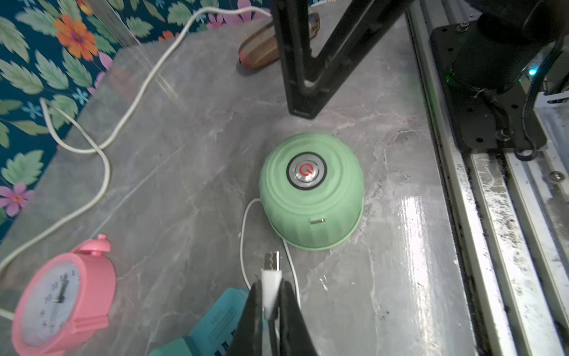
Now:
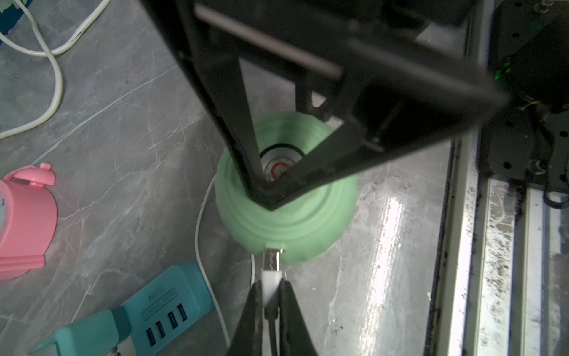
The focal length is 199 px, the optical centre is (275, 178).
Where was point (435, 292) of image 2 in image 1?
[462, 262]
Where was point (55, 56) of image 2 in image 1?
[102, 149]
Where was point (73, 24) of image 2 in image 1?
[112, 124]
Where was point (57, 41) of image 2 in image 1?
[100, 140]
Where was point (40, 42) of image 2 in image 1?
[90, 142]
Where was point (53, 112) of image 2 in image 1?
[104, 192]
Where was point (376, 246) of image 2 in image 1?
[396, 232]
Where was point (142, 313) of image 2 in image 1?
[208, 337]
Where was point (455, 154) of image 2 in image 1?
[438, 143]
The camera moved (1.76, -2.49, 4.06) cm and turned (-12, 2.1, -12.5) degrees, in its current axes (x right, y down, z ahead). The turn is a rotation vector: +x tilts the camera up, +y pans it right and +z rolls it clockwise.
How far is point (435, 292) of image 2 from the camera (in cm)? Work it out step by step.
In image 1: (462, 262)
Lens distortion: small, but non-square pixels can throw off triangulation
Depth by eye ≈ 17.0 cm
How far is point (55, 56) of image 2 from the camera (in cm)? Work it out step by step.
In image 1: (102, 149)
Lens distortion: small, but non-square pixels can throw off triangulation
Depth by eye ≈ 31.9 cm
